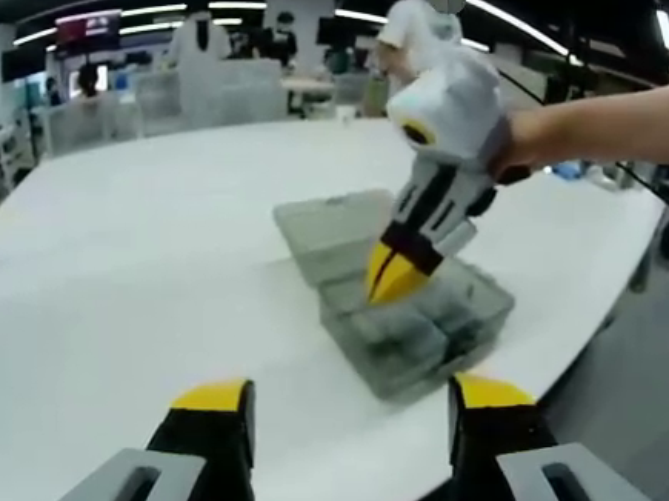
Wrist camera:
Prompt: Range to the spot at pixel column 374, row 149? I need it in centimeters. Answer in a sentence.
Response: It's 89.7cm away.

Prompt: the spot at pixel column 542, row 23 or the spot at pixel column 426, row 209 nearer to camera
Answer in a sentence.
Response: The spot at pixel column 426, row 209 is closest.

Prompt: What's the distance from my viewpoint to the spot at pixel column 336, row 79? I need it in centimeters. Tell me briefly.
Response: About 281.5cm.

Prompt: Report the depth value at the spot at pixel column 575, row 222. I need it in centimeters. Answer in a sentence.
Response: I'd estimate 58.3cm.

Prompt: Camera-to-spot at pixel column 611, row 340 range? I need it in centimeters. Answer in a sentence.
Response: The depth is 25.9cm.

